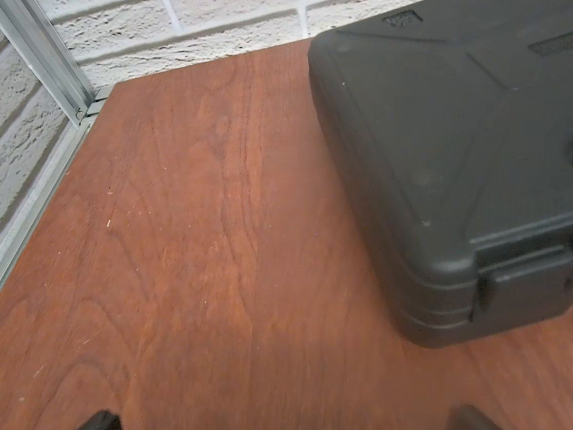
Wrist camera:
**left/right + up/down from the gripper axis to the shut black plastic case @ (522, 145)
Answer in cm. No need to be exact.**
right 9, up 5

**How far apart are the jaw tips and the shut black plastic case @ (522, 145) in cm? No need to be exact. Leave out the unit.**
13

